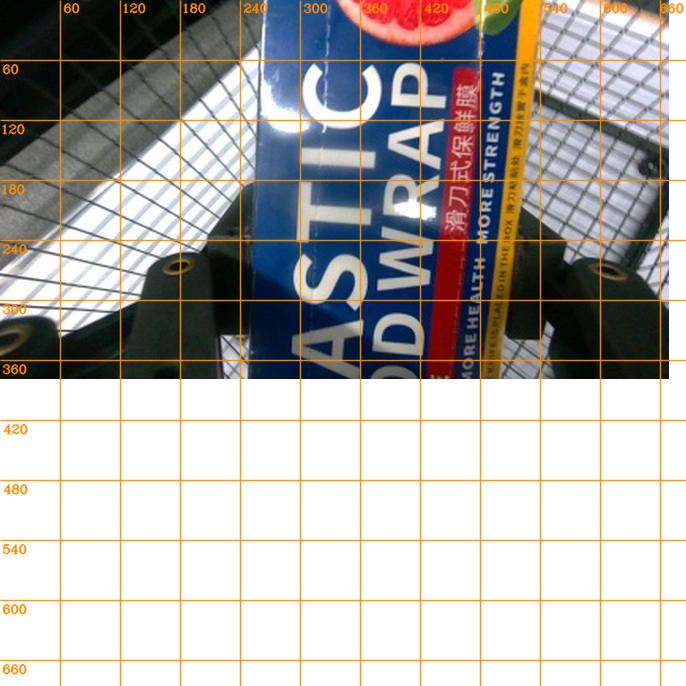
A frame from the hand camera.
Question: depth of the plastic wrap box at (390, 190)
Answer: Around 64 mm.

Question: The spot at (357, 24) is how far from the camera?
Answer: Around 60 mm.

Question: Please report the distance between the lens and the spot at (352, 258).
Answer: Around 65 mm.

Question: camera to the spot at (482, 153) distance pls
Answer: Around 63 mm.

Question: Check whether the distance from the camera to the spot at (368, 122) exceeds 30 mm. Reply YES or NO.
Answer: YES.

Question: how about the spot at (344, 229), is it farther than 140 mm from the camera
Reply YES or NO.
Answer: NO.

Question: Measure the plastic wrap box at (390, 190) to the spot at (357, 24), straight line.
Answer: Around 30 mm.

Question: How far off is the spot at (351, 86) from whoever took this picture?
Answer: Around 61 mm.

